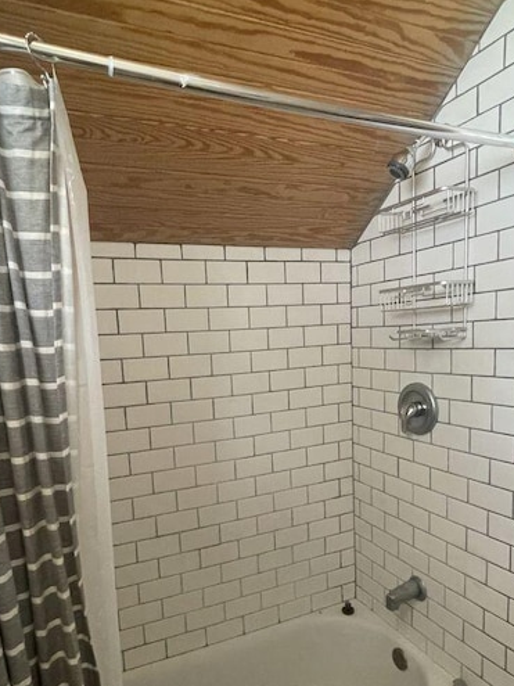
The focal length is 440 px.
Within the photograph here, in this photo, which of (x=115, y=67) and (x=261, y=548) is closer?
(x=115, y=67)

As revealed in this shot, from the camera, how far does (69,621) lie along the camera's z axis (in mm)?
707

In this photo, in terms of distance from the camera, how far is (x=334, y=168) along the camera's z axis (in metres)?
1.54

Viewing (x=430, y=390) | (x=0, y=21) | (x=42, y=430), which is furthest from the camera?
(x=430, y=390)

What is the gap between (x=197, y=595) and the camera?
1596mm

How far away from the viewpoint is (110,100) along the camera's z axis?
1.18 m

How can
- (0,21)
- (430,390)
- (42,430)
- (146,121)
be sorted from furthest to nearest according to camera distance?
(430,390)
(146,121)
(0,21)
(42,430)

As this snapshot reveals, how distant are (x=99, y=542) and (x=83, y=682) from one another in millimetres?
269

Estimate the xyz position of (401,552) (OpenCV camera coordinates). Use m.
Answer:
(0.56, 0.82, 1.61)

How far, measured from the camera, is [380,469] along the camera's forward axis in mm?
1727

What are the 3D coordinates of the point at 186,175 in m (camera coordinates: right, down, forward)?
(-0.22, -0.49, 1.42)

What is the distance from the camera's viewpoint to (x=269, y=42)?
1.18 m

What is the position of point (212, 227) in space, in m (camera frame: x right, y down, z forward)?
(-0.16, -0.38, 1.62)

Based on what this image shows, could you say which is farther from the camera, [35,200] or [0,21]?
[0,21]

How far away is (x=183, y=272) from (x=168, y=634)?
1379 millimetres

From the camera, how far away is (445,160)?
4.77 feet

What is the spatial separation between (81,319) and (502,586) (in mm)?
1354

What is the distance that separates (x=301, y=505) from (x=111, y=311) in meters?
1.08

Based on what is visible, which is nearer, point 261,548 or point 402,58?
point 402,58

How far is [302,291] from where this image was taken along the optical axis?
1.82m

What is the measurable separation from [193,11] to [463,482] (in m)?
1.43

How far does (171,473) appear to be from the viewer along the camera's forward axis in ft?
5.22

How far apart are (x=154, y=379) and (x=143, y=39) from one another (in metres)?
0.95
